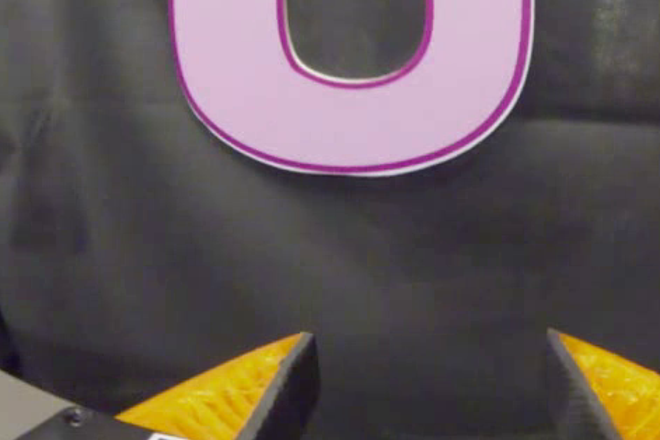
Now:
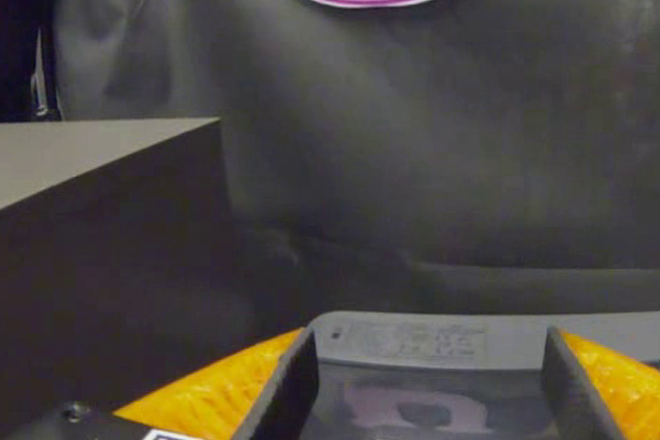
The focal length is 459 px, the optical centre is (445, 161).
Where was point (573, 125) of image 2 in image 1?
[595, 313]
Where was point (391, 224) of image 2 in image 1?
[369, 408]
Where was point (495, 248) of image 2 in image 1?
[492, 428]
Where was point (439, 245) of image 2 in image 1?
[426, 426]
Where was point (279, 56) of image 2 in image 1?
[209, 222]
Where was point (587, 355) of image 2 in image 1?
on the gripper
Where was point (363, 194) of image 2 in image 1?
[333, 379]
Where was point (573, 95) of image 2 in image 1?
[599, 283]
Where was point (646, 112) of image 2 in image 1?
out of view
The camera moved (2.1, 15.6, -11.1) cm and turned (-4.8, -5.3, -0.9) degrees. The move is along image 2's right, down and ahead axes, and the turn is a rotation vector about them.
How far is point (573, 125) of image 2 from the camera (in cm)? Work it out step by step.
In image 1: (595, 313)
Lens distortion: too large to triangulate
Depth ≈ 44.7 cm
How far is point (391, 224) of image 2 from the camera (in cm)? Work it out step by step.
In image 1: (369, 408)
Lens distortion: too large to triangulate
Depth ≈ 51.8 cm
